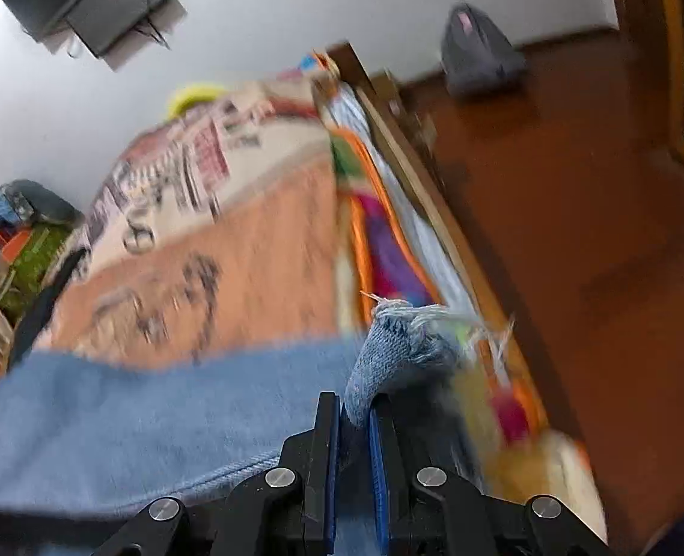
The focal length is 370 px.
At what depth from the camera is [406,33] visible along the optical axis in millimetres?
1362

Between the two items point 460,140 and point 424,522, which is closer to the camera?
point 424,522

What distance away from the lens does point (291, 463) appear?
8.0 cm

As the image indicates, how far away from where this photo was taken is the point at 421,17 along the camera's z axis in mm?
1310

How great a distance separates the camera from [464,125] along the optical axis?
1238 millimetres

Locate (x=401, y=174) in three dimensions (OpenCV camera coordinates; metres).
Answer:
(0.091, -0.161, 0.557)

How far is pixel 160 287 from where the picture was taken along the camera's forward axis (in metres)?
0.354

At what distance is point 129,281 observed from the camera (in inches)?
15.33

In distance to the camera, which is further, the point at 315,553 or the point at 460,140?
the point at 460,140

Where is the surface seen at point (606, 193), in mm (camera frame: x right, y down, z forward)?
(694, -243, 787)

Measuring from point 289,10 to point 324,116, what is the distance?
3.580 feet

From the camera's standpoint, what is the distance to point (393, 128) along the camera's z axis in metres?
0.692

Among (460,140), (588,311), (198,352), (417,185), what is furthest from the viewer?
(460,140)

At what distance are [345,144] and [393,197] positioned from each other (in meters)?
0.085

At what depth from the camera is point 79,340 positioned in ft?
1.131

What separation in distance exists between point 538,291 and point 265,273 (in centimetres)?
67.0

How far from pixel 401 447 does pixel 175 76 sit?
1741 mm

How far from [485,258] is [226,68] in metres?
1.314

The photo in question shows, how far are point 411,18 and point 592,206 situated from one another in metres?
1.127

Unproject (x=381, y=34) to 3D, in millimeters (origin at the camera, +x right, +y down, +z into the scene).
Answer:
(166, -1063, 1360)

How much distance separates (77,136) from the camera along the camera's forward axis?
4.594 ft

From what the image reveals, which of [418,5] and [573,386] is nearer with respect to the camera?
[573,386]

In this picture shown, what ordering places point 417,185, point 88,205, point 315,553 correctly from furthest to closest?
point 88,205, point 417,185, point 315,553
